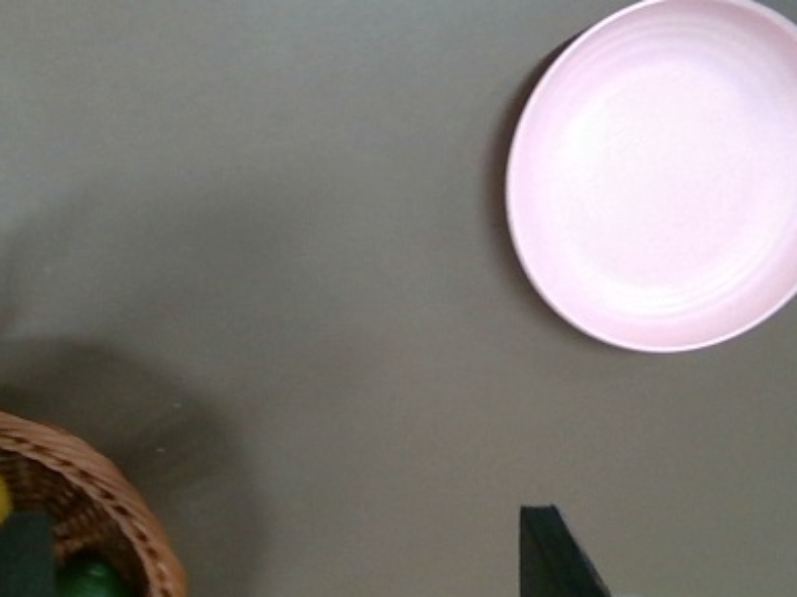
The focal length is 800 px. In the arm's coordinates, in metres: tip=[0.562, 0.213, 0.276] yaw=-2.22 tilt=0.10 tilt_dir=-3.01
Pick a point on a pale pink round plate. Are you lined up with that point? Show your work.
Pale pink round plate: at (681, 171)
Spot straight below the gripper: (278, 248)
Error right in the picture ≈ 0.228 m
Error up in the picture ≈ 0.039 m
Picture right, in the arm's axes = (cos(yaw), sin(yaw)) = (cos(-2.22), sin(-2.22)) = (-0.605, -0.797)
Picture up, in the arm's axes = (-sin(yaw), cos(yaw)) = (0.797, -0.605)
Move = error right × picture right + error up × picture up = 0.228 × (-0.605, -0.797) + 0.039 × (0.797, -0.605) = (-0.107, -0.205) m
Goal = tip + move = (0.562, 0.213) + (-0.107, -0.205) = (0.455, 0.008) m
Length of the move = √((-0.107)² + (-0.205)²) = 0.231 m
Lined up (within 0.02 m)? 0.231 ≥ 0.02, so no
